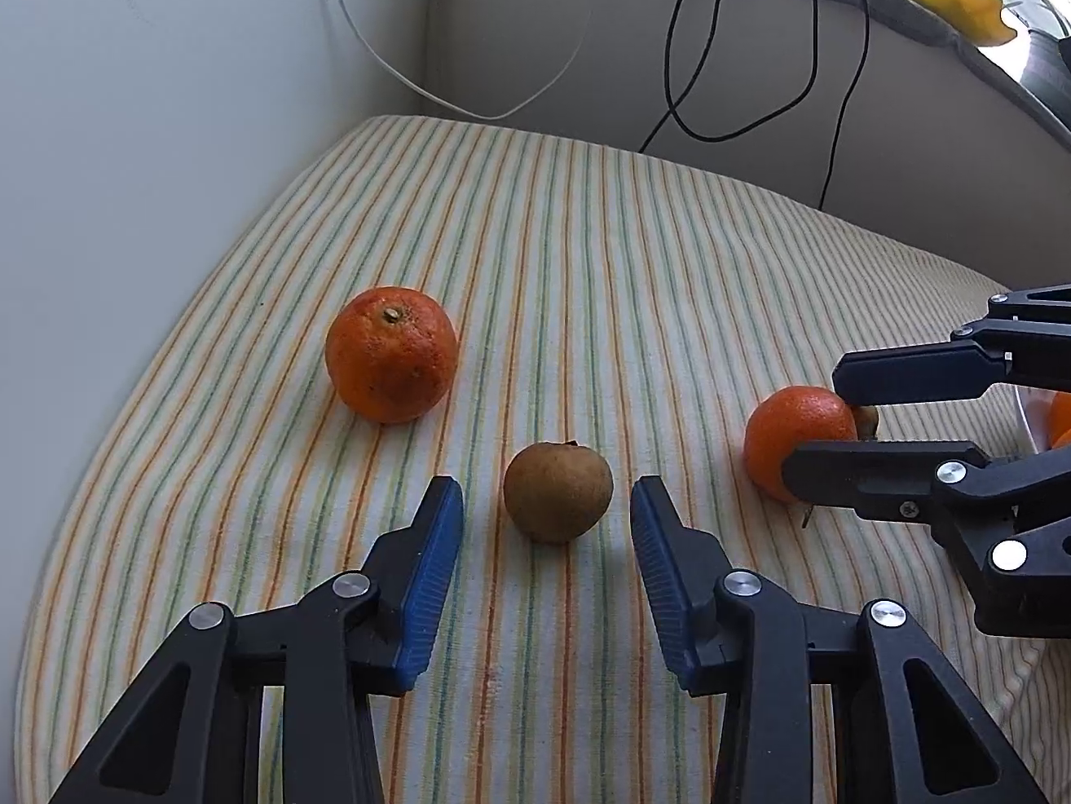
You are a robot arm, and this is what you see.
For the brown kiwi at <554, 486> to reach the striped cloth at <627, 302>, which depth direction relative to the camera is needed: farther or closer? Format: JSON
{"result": "farther"}

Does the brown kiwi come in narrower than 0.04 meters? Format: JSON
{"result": true}

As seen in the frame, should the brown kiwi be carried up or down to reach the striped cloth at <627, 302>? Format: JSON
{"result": "up"}

